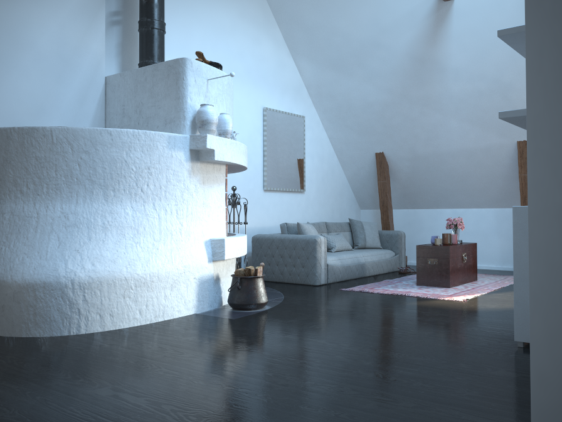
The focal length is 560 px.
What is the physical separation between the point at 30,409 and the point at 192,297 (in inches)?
95.0

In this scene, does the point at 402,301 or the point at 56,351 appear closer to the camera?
the point at 56,351

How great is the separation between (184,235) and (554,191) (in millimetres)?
3756

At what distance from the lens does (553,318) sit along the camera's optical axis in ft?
5.18

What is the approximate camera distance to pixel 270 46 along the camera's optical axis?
8116mm

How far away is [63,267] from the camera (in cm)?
417

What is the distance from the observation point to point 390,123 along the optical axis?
8.44 metres

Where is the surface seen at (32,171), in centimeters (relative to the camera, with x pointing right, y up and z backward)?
(-199, 32, -452)

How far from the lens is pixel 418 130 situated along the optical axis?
27.1 feet

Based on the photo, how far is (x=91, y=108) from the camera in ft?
18.5

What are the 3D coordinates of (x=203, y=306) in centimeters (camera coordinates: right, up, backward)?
(-70, -86, -508)

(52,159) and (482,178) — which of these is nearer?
(52,159)

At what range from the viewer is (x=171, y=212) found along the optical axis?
191 inches

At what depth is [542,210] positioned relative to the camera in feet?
5.35

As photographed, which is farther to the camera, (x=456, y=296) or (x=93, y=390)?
(x=456, y=296)

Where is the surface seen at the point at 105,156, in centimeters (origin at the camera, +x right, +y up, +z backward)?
(-144, 45, -460)

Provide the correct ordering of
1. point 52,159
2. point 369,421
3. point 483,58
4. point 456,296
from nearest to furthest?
point 369,421 < point 52,159 < point 456,296 < point 483,58

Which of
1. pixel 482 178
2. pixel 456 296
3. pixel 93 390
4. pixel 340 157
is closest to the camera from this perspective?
pixel 93 390

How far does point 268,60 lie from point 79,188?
14.2 feet

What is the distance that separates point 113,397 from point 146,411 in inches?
11.1

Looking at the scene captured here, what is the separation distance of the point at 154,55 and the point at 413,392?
4511 millimetres

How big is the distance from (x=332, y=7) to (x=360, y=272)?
3.66 m

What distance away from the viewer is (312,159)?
29.2 ft
